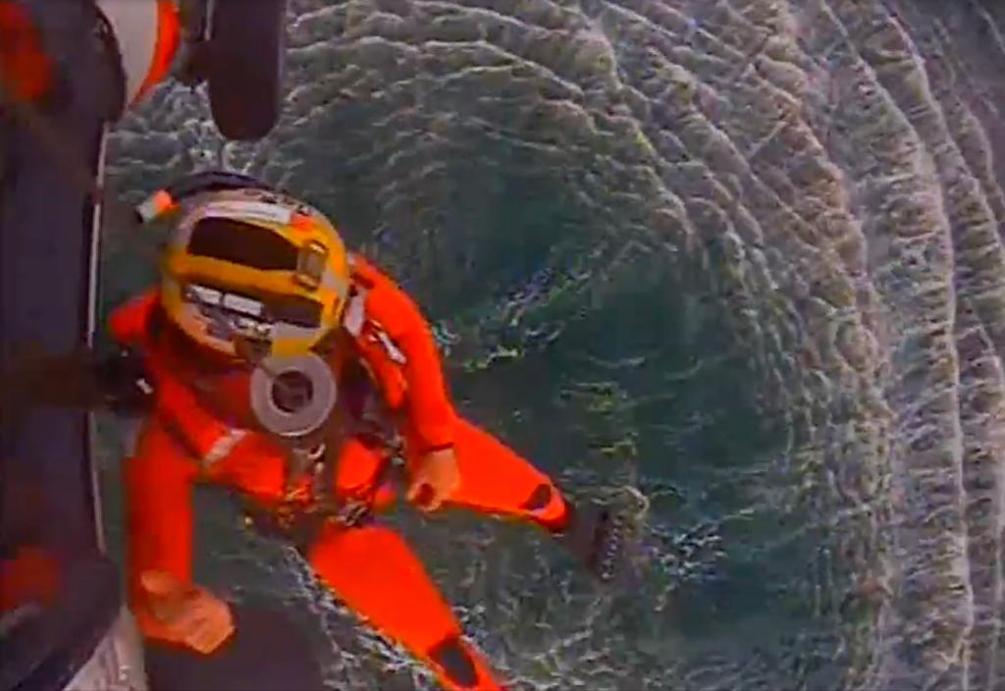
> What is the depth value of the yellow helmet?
The yellow helmet sits 3.32 m from the camera.
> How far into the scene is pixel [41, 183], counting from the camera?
Relative to the camera, pixel [41, 183] sits at a depth of 2.88 m.
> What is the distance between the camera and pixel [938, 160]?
Pixel [938, 160] sits 4.17 m from the camera.
